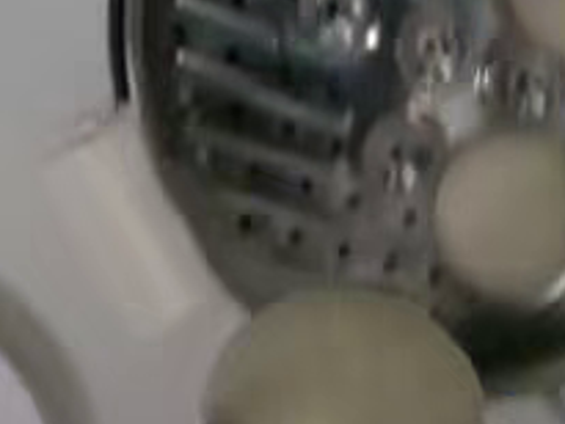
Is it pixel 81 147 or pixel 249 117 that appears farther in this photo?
pixel 249 117

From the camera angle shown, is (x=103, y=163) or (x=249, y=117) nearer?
(x=103, y=163)

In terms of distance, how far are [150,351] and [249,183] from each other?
0.193 m

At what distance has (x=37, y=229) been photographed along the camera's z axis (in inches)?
21.04

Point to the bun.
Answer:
(340, 414)

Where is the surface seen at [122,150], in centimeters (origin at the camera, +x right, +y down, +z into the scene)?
(-6.0, -2.3, 34.2)

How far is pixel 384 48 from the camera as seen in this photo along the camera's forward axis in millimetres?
417

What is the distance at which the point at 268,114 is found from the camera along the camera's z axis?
407mm

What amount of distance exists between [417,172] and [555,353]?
105mm

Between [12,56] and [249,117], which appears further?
[12,56]

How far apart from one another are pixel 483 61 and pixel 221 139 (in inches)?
5.17

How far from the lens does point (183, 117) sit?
38.6cm

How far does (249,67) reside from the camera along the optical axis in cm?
40.2

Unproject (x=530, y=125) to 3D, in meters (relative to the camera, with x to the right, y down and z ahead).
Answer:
(0.121, -0.042, 0.438)

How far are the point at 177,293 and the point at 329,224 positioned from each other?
95 mm

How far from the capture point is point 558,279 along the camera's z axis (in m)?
0.410

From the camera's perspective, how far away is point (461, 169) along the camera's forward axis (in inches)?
16.41

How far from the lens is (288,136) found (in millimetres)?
411
